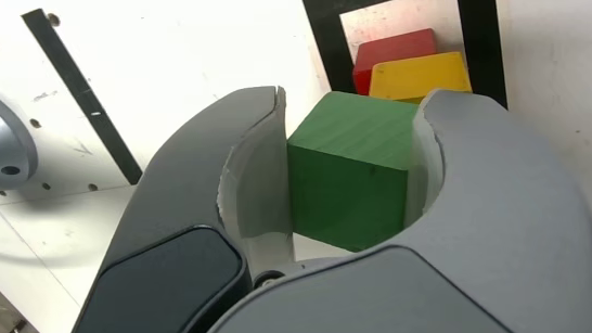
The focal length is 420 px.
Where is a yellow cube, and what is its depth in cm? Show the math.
Pixel: (402, 80)
Opposite edges: (370, 87), (466, 72)
Apparent size = √((466 − 370)² + (87 − 72)²) = 97 px
True size ≈ 4.0 cm
Depth = focal length × true size / apparent size = 420 × 4.0 / 97 = 17.3 cm
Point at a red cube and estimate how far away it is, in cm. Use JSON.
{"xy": [416, 43], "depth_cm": 21.9}
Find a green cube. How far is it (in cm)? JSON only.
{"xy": [345, 214], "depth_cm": 12.0}
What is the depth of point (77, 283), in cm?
45.8
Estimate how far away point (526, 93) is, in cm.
23.7
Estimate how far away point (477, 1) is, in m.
0.217
